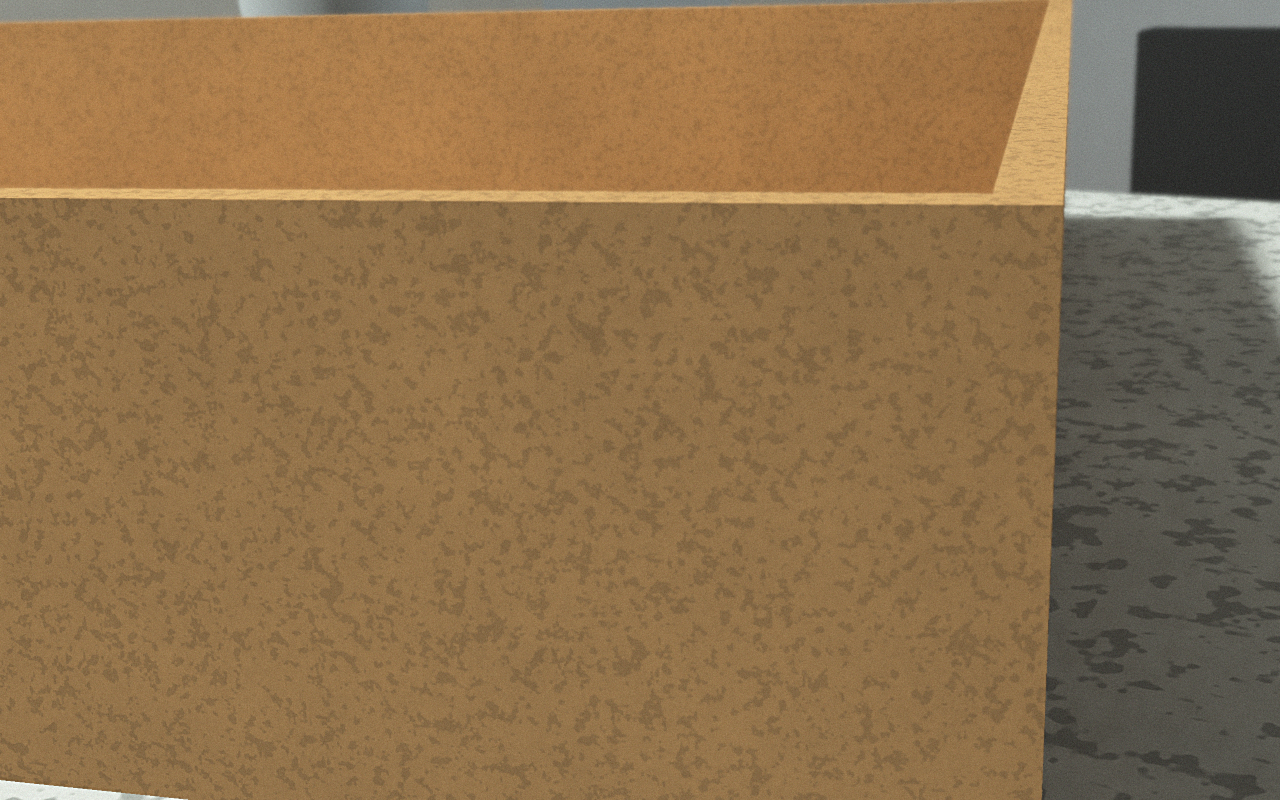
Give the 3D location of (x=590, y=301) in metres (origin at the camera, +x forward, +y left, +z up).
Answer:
(0.176, 0.005, 0.010)

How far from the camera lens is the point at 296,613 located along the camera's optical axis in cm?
19.5

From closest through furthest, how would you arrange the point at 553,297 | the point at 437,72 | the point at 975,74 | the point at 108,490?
1. the point at 553,297
2. the point at 108,490
3. the point at 975,74
4. the point at 437,72

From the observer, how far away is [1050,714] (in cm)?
22.1

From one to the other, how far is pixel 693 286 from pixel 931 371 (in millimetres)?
26

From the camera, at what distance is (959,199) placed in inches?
6.56

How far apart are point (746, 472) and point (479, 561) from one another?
1.30 inches

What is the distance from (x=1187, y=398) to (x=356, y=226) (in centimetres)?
23.5

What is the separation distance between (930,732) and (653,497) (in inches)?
1.54

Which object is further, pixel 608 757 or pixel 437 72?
pixel 437 72

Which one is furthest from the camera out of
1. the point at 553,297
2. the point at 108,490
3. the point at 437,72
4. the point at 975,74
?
the point at 437,72

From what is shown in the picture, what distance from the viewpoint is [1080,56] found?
3.693 m

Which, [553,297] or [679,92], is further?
[679,92]

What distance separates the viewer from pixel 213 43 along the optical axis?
60.2 centimetres

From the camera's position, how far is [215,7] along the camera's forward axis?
130.48 inches

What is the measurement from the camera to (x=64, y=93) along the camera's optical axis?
62.2cm

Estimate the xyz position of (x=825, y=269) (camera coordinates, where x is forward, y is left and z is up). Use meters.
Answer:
(0.169, -0.019, 0.013)

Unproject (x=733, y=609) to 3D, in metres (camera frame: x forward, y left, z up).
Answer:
(0.182, -0.010, -0.023)

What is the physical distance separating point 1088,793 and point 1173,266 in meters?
0.322

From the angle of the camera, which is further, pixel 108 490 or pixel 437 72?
pixel 437 72

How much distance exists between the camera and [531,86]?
0.578m

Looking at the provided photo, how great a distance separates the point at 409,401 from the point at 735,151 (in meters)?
0.396

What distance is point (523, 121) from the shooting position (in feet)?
1.909
